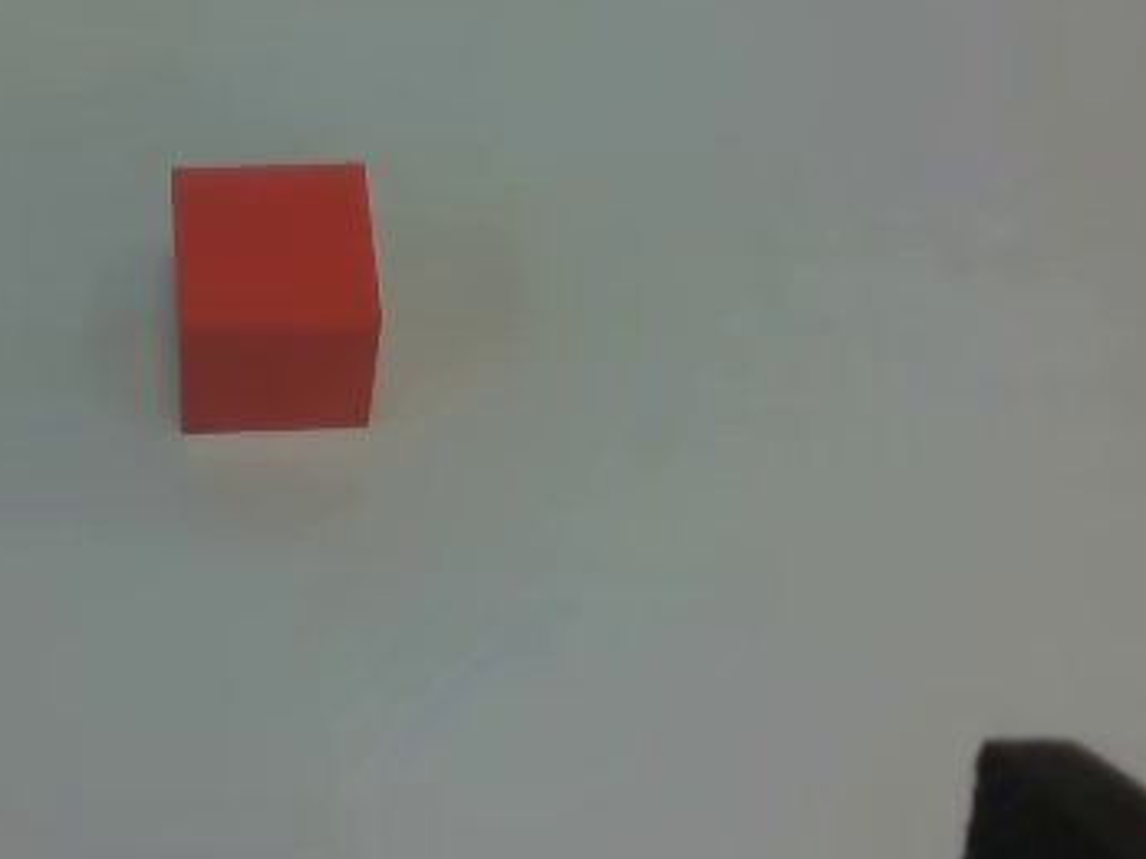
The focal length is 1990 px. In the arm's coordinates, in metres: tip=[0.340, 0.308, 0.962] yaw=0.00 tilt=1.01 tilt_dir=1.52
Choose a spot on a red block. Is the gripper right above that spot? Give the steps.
Red block: pixel (274, 241)
Going straight down, the gripper lands: below the image
Error right in the image ≈ 0.007 m
Error up in the image ≈ 0.188 m
Image right, in the arm's axes = (cos(yaw), sin(yaw)) = (cos(0.00), sin(0.00)) = (1.000, 0.000)
Image up, in the arm's axes = (-sin(yaw), cos(yaw)) = (0.000, 1.000)
Move = error right · image right + error up · image up = 0.007 · (1.000, 0.000) + 0.188 · (0.000, 1.000) = (0.007, 0.188) m
New position = tip + move = (0.340, 0.308) + (0.007, 0.188) = (0.347, 0.496) m
Distance to move = √(0.007² + 0.188²) = 0.188 m
Lined up (within 0.02 m)? 0.188 ≥ 0.02, so no
